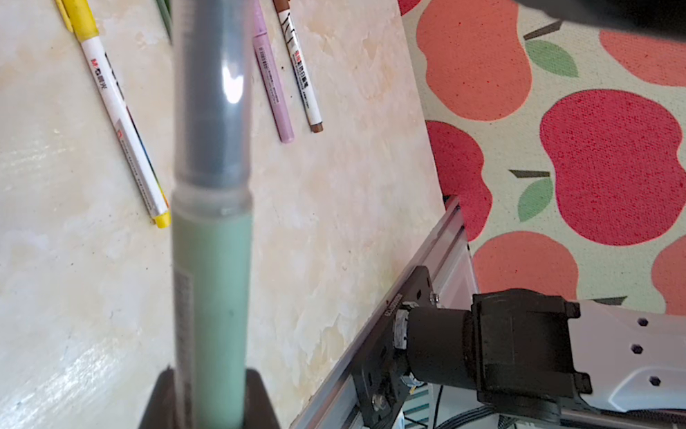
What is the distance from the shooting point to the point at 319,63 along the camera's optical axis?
429 mm

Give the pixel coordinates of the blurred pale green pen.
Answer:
[210,294]

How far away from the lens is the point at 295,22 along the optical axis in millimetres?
397

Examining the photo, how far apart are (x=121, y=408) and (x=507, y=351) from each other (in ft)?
1.043

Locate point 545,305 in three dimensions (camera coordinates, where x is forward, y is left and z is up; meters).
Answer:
(0.443, -0.148, -0.060)

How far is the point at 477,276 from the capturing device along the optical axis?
809mm

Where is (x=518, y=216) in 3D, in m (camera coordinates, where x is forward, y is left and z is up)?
(0.759, -0.230, 0.006)

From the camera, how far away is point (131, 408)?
22.5 cm

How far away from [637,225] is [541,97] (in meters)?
0.180

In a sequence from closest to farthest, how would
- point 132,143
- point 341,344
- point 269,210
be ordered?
point 132,143
point 269,210
point 341,344

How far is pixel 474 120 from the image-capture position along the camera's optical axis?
73.2 cm

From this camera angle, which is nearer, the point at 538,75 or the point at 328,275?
the point at 328,275

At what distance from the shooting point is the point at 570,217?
73.5cm

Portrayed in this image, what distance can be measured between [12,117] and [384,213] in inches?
15.95

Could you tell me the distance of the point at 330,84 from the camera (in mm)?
444

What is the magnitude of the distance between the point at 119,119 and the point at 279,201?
15.4 centimetres

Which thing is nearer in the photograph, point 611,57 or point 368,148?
point 368,148

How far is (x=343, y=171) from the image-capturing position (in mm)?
452
